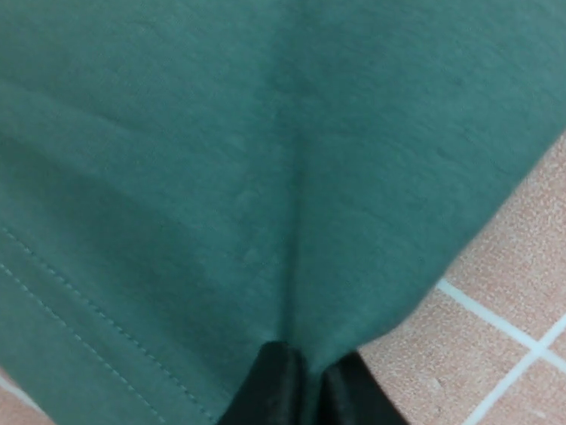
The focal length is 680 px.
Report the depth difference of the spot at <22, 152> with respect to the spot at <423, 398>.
About -2.5 centimeters.
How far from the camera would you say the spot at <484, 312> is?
About 17.1 centimeters.
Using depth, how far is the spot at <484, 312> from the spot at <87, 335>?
About 9.7 centimeters.
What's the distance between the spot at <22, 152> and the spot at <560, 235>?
About 12.7 centimeters.
